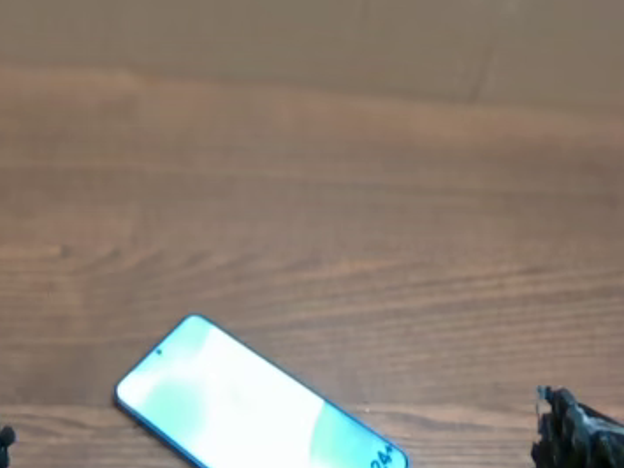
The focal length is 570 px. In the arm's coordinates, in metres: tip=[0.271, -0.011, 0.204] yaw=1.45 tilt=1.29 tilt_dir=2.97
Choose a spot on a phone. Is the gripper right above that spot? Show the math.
Phone: at (259, 431)
Where the gripper would land: below the image
Offset right in the image: about 0.025 m
Offset up in the image: about 0.108 m
Image right, in the arm's axes = (cos(yaw), sin(yaw)) = (cos(1.45), sin(1.45)) = (0.121, 0.993)
Image up, in the arm's axes = (-sin(yaw), cos(yaw)) = (-0.993, 0.121)
Move = offset right * image right + offset up * image up = 0.025 * (0.121, 0.993) + 0.108 * (-0.993, 0.121) = (-0.104, 0.038) m
Goal = tip + move = (0.271, -0.011) + (-0.104, 0.038) = (0.167, 0.027) m
Distance to move = sqrt((-0.104)^2 + 0.038^2) = 0.111 m
Lined up (within 0.02 m)? 0.111 >= 0.02, so no
